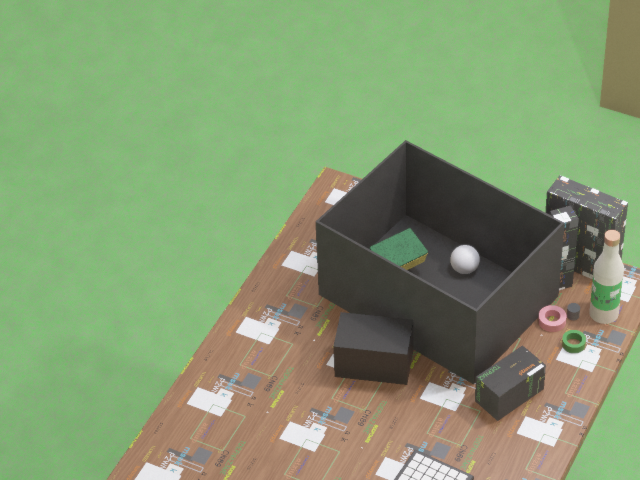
Estimate the camera's range to the ball near column 464, row 259. Measure in feet. Just the number.

13.5

Estimate the camera's range to the box near column 373, row 348. Measure in feet. Just the number.

12.8

Estimate the camera's range to the surface at column 498, row 414. Measure in feet. Just the number.

12.7

